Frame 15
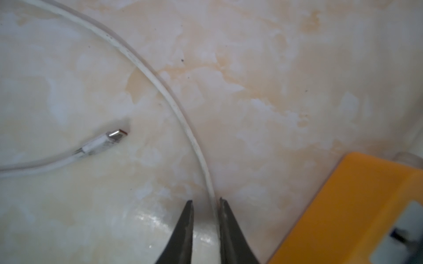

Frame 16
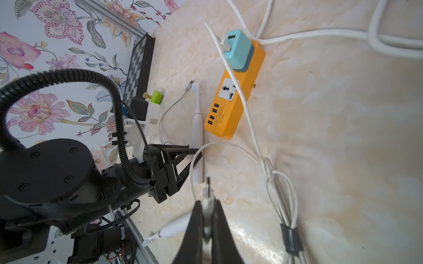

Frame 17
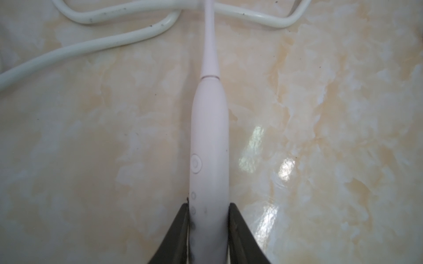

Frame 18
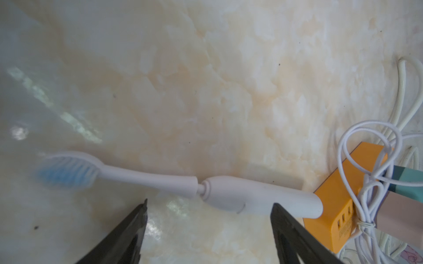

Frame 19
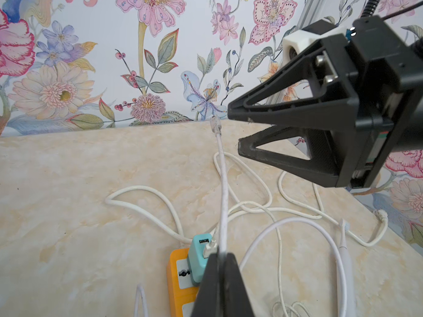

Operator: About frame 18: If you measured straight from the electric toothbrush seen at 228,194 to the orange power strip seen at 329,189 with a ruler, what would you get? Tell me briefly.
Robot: They're about 15.9 cm apart.
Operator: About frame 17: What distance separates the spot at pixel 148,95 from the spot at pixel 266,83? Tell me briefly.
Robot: Around 9.8 cm.
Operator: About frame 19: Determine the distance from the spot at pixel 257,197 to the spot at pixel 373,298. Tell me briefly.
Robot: Around 24.8 cm.
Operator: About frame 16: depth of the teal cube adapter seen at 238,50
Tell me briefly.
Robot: 20.9 cm from the camera.
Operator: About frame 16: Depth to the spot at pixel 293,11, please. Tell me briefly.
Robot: 23.3 cm.
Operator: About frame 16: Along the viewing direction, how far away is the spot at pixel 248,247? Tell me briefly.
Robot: That's 21.3 cm.
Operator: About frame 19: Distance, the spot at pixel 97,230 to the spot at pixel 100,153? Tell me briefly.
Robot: They're about 17.1 cm apart.
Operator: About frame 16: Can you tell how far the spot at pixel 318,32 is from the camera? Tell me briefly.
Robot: Close to 20.0 cm.
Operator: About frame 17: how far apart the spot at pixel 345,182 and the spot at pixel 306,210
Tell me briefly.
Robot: approx 3.9 cm
